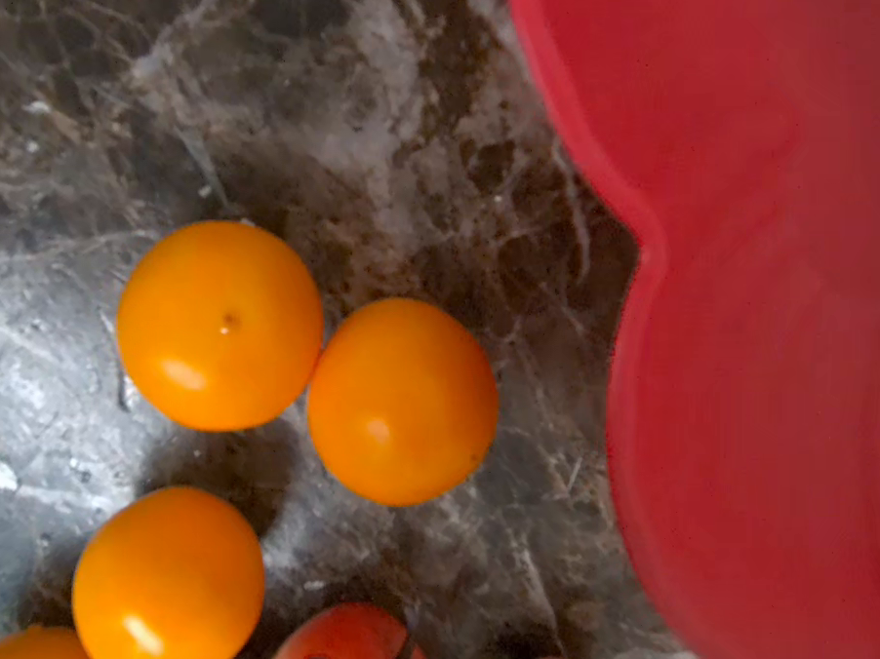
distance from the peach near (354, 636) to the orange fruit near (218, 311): 6.9 cm
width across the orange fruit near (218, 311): 3.1 cm
